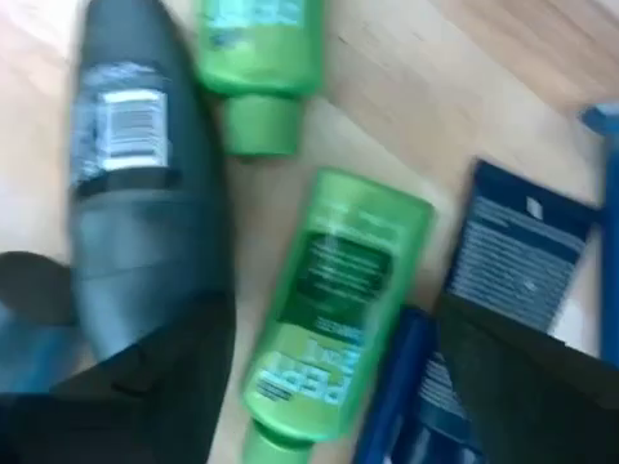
- If I'm looking through this camera, how far away is the spot at pixel (x=249, y=275)?
- 14.2 cm.
- In this picture, how far from the camera is the green bottle at (x=329, y=311)?
- 12.0 cm.
- When you look at this picture and think about how far things are from the camera, which would you say is nearer, the spot at pixel (x=614, y=164) or the spot at pixel (x=121, y=335)?
- The spot at pixel (x=121, y=335).
